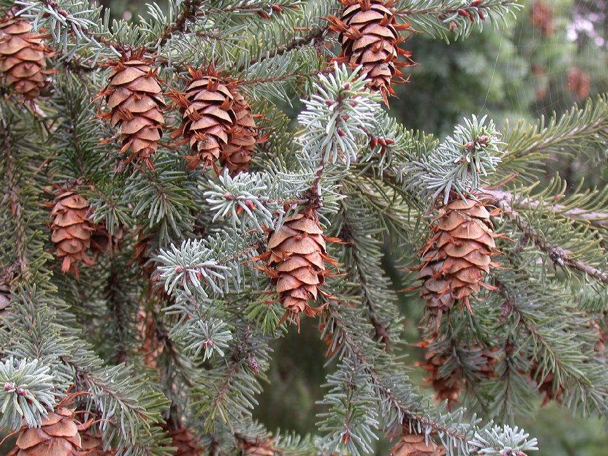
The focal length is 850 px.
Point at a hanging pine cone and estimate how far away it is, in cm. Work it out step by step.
Location: (456, 256)
Endpoints: (434, 323), (475, 199)
Span in pixels = √((475 - 434)² + (323 - 199)²) = 131 px
Actual span ≈ 7.0 cm
Distance from the camera = focal length × actual span / span in pixels = 850 × 7.0 / 131 = 45.4 cm
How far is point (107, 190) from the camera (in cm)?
48.1
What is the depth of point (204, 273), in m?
0.412
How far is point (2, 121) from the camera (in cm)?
53.8
